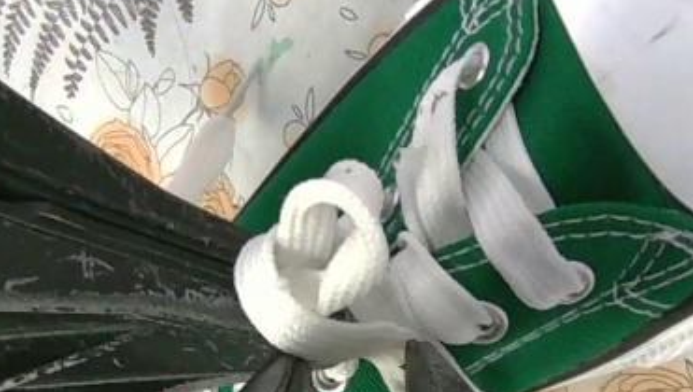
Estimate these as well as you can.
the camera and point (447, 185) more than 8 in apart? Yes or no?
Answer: no
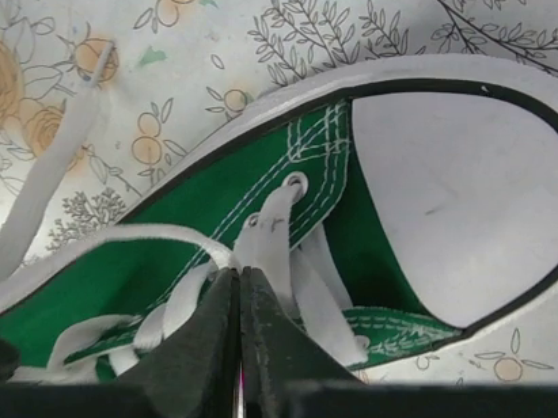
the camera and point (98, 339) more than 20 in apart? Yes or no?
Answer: no
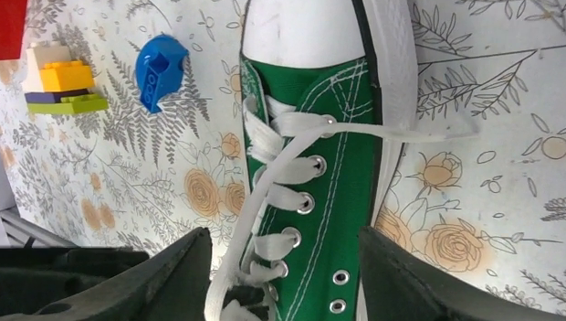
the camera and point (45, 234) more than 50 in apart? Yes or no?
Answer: no
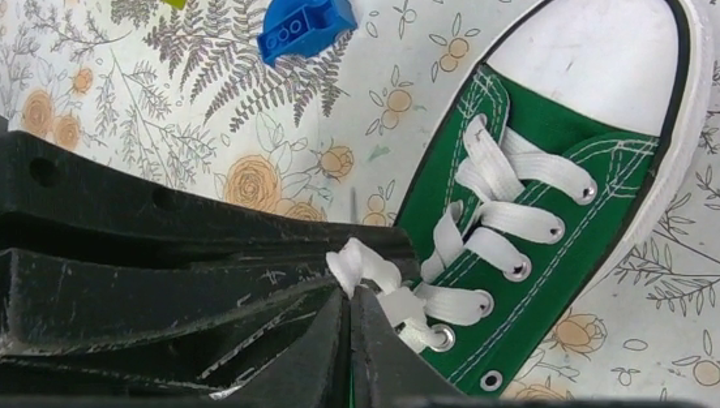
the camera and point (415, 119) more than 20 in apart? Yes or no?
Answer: no
